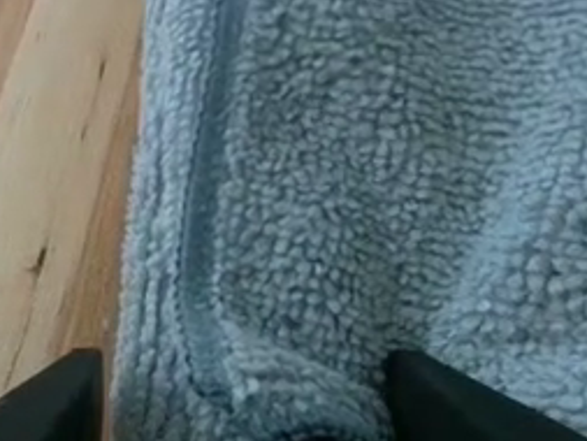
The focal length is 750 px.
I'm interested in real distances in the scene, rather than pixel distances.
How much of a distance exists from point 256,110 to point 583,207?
50 mm

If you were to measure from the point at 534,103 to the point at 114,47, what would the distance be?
84 millimetres

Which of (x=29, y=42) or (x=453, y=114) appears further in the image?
(x=29, y=42)

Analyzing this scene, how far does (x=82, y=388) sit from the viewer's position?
0.282 feet

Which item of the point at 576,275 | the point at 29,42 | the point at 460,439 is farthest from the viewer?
the point at 29,42

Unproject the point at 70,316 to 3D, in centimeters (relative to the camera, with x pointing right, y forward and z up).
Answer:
(-4.0, 12.9, -1.7)

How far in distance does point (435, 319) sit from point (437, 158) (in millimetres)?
27

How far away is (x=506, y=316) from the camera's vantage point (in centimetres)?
10.9

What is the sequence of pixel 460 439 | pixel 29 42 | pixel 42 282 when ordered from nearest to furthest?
pixel 460 439 → pixel 42 282 → pixel 29 42

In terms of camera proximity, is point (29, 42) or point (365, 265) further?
point (29, 42)

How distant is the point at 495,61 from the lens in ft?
0.436

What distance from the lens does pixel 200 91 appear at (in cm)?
12.1

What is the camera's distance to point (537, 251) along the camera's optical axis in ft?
0.368

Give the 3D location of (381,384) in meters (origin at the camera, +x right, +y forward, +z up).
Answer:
(0.012, 0.109, -0.023)

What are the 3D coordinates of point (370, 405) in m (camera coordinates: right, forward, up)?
(0.010, 0.104, -0.025)

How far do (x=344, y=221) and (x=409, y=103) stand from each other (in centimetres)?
2.5

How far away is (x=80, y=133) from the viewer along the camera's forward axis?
14.8cm

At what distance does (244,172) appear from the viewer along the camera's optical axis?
117 millimetres

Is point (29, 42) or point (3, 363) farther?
point (29, 42)

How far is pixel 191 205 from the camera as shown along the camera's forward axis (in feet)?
0.370

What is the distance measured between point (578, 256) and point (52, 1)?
0.121 meters

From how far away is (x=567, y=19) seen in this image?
0.435 feet

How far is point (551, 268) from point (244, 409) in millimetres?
48
